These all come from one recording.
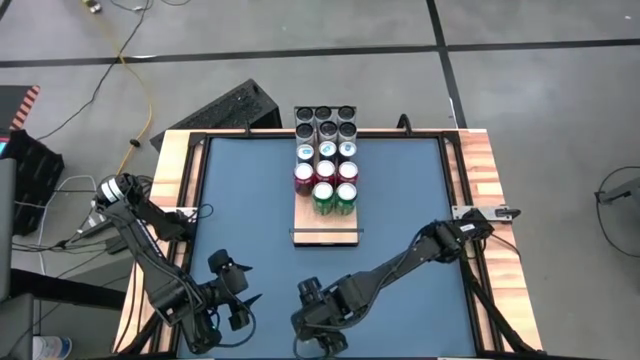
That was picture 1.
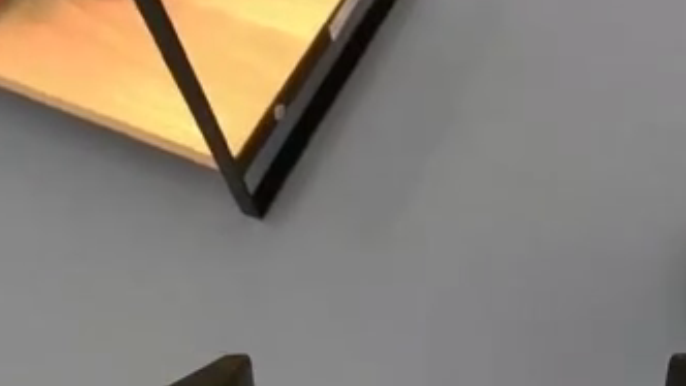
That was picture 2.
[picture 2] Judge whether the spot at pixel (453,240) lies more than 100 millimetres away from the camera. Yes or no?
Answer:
yes
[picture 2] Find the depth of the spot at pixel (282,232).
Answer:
The range from the camera to the spot at pixel (282,232) is 314 millimetres.
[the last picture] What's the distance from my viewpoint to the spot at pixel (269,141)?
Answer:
The distance from the camera to the spot at pixel (269,141) is 336 millimetres.
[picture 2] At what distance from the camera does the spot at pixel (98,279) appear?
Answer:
The spot at pixel (98,279) lies at roughly 311 millimetres from the camera.
